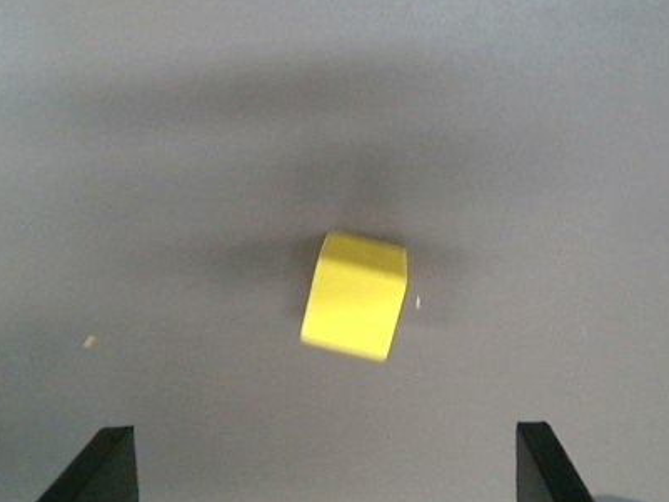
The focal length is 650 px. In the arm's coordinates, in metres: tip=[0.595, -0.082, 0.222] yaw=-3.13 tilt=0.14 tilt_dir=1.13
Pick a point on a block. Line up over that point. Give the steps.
Block: at (359, 277)
Spot straight below the gripper: (371, 208)
Error right in the picture ≈ -0.004 m
Error up in the picture ≈ -0.026 m
Picture right, in the arm's axes = (cos(yaw), sin(yaw)) = (cos(-3.13), sin(-3.13)) = (-1.000, -0.012)
Picture up, in the arm's axes = (-sin(yaw), cos(yaw)) = (0.012, -1.000)
Move = error right * picture right + error up * picture up = -0.004 * (-1.000, -0.012) + (-0.026) * (0.012, -1.000) = (0.004, 0.026) m
Target = tip + move = (0.595, -0.082) + (0.004, 0.026) = (0.599, -0.056) m
Distance to move = sqrt(0.004^2 + 0.026^2) = 0.026 m
Lined up before the move (within 0.02 m)? 0.026 >= 0.02, so no
